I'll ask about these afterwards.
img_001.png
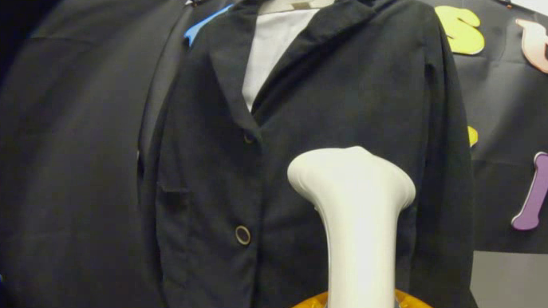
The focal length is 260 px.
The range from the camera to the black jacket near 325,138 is 10.6in.
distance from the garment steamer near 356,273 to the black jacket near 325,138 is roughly 7.4in
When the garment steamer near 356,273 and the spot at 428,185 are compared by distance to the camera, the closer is the garment steamer near 356,273.
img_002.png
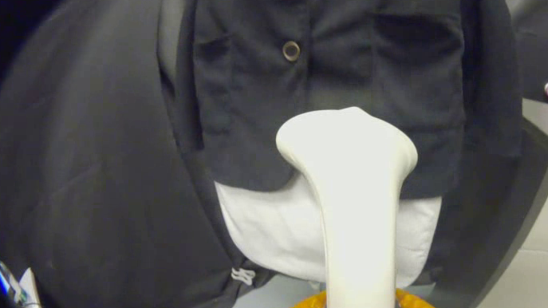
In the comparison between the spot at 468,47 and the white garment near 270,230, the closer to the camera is the spot at 468,47.
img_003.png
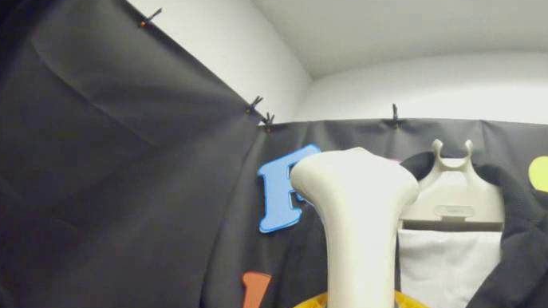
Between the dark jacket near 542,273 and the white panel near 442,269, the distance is 3.9in.
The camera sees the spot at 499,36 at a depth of 42.6in.
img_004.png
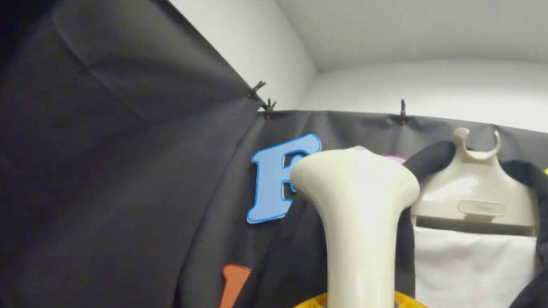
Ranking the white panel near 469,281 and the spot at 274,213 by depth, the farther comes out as the spot at 274,213.
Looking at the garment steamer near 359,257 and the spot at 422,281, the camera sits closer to the garment steamer near 359,257.
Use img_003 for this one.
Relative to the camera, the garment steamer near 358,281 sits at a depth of 3.8in.
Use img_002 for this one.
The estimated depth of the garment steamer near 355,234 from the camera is 4.5in.
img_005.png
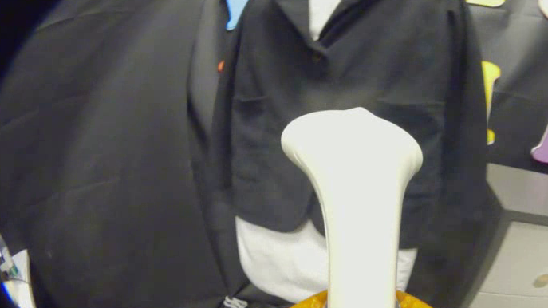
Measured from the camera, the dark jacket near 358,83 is 13.7in away.
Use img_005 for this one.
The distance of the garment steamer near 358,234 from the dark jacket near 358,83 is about 11.6in.
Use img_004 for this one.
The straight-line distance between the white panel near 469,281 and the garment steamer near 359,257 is 4.1in.
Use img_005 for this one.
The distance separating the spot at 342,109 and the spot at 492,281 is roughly 14.7in.
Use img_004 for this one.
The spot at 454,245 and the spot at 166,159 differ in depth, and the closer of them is the spot at 454,245.
